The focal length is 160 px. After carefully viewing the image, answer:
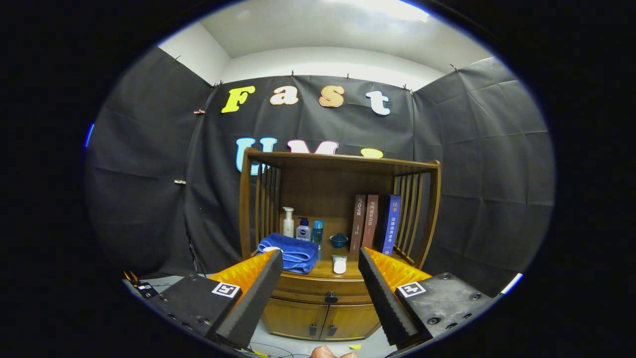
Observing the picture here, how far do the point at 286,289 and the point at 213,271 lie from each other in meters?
1.231

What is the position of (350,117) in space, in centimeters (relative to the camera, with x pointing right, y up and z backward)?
(21.9, 59.1, -111.4)

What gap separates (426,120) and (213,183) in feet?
5.936

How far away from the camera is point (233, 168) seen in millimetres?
1095

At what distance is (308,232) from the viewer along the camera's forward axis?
646mm

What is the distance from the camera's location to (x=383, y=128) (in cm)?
110.5

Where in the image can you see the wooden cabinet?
[328, 234]

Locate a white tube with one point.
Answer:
(339, 263)

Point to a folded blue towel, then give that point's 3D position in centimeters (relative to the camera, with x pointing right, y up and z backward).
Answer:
(293, 252), at (-8.4, -23.0, -44.3)

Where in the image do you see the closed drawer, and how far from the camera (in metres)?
(318, 288), 0.387 metres

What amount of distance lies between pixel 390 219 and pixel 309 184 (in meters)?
0.404

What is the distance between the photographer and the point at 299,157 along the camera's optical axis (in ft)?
1.368

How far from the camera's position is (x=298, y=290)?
1.285ft

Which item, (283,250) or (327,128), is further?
(327,128)

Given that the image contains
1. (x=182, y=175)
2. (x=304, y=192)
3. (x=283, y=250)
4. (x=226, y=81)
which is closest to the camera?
(x=283, y=250)

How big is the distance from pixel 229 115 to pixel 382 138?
128.8cm

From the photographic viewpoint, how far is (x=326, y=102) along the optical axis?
1.127 meters

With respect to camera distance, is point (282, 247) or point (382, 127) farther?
point (382, 127)

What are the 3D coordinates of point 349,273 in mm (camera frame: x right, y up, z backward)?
(85, -307, -426)

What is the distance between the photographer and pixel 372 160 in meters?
0.407

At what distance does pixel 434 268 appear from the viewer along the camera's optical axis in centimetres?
75.3
